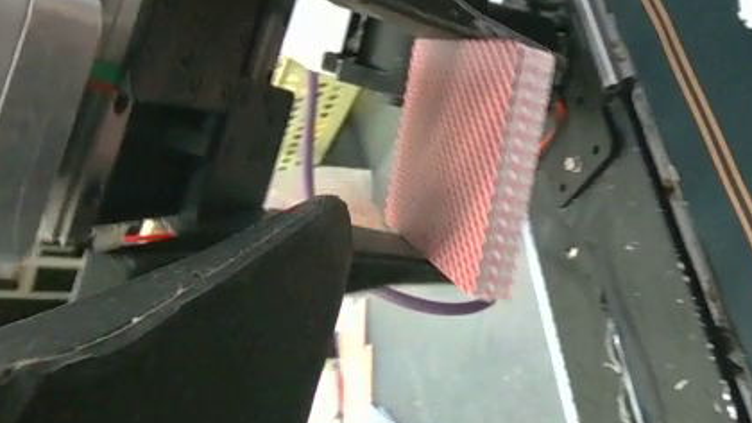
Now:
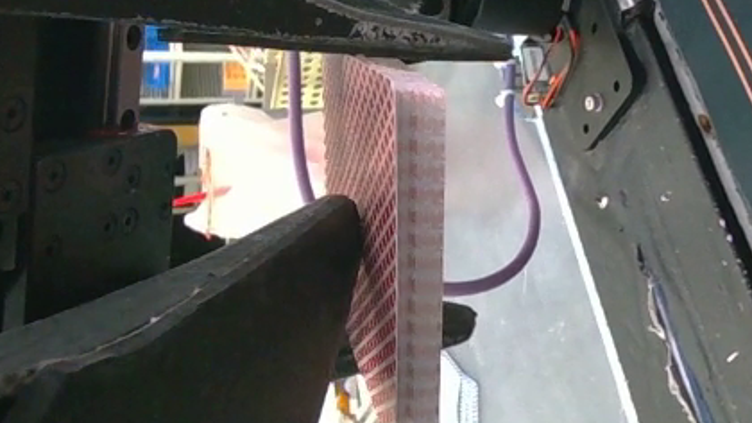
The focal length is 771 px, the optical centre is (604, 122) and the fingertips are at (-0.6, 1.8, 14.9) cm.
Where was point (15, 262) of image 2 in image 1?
[206, 150]
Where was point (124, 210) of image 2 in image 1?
[256, 136]
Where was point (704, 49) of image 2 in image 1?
[675, 119]
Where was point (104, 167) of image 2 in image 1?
[262, 102]
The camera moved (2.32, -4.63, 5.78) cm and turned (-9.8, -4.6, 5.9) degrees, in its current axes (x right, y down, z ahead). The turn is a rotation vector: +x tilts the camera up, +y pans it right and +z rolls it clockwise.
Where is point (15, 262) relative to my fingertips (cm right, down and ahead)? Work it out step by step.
Match in image 1: (206, 150)
Lens distortion: small
Corrected for the turn = (206, 150) rotated by (9.8, 4.6, -5.9) degrees = (278, 56)
Shift in x = 278 - 15 = 263 px
Pixels from centre = 278 - 604 = -326 px
Depth = (focal length * move right - pixels from centre * move ahead) / shift = (771 * 2.32 - (-326) * 5.78) / 263 = (1788.72 - (-1884.28)) / 263 = 3673 / 263 = 14.0 cm
Right of the camera ≈ -10.9 cm
Down from the camera ≈ 2.6 cm
From the fingertips = (right, down, depth) - fingertips = (-10.9, 2.6, 14.0) - (-0.6, 1.8, 14.9) = (-10.3, 0.8, -0.9) cm
Would closing now pinch that exact spot? no
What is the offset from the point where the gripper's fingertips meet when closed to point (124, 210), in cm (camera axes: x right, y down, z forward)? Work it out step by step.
Match in image 1: (256, 136)
Lens distortion: small
Corrected for the turn = (256, 136) rotated by (9.8, 4.6, -5.9) degrees = (322, 37)
Shift in x = 322 - 124 = 198 px
Pixels from centre = 322 - 604 = -282 px
Depth = (focal length * move right - pixels from centre * move ahead) / shift = (771 * 2.32 - (-282) * 5.78) / 198 = (1788.72 - (-1629.96)) / 198 = 3418.68 / 198 = 17.3 cm
Right of the camera = (x - centre x) * depth / focal length = (124 - 604) * 17.3 / 771 = -10.8 cm
Down from the camera = (y - centre y) * depth / focal length = (210 - 122) * 17.3 / 771 = 2.0 cm
From the fingertips = (right, down, depth) - fingertips = (-10.8, 2.0, 17.3) - (-0.6, 1.8, 14.9) = (-10.2, 0.2, 2.4) cm
Would closing now pinch that exact spot? no
